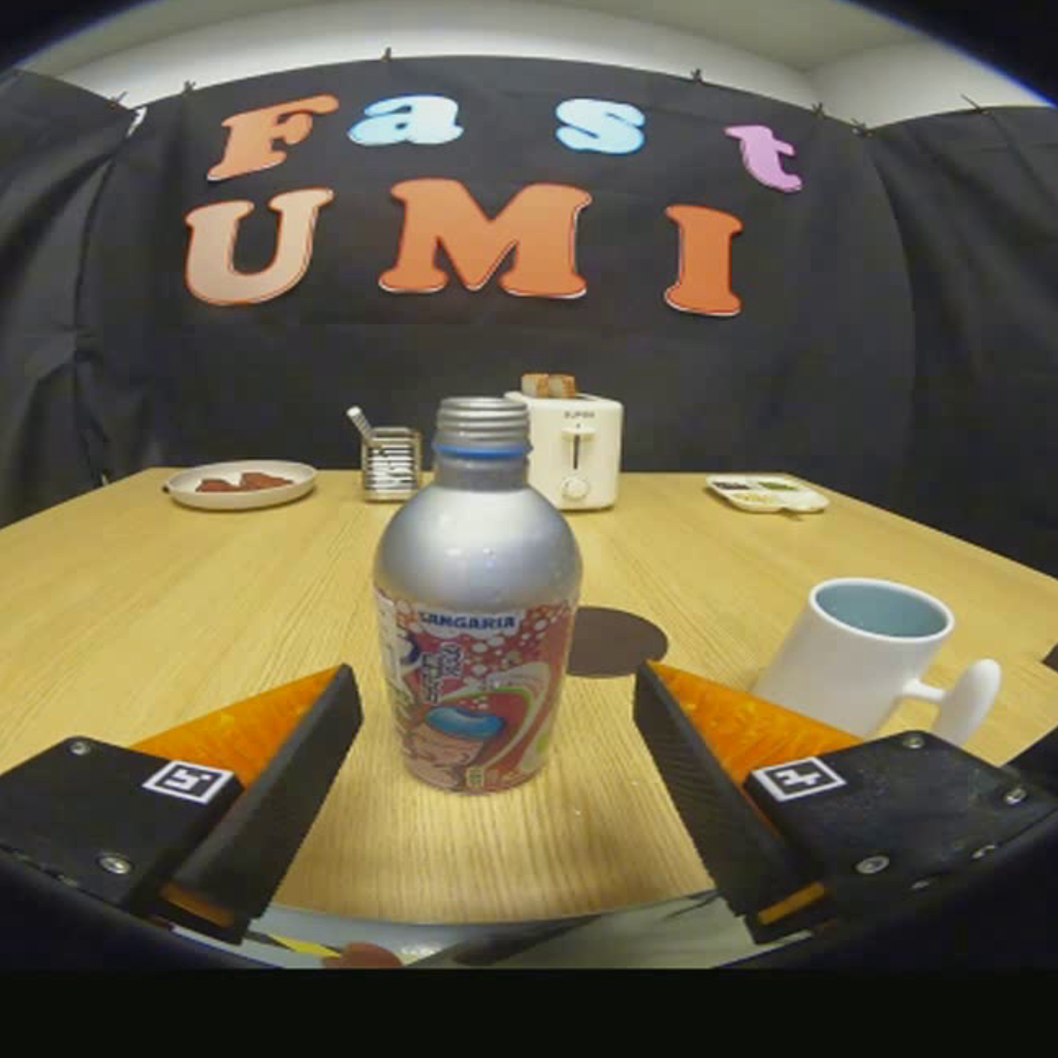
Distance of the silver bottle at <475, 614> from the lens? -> 6.1 in
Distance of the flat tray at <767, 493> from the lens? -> 26.8 in
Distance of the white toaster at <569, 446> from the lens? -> 24.4 in
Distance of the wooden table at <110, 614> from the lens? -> 12.3 in
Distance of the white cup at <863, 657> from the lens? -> 6.4 in
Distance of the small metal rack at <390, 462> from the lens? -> 25.6 in
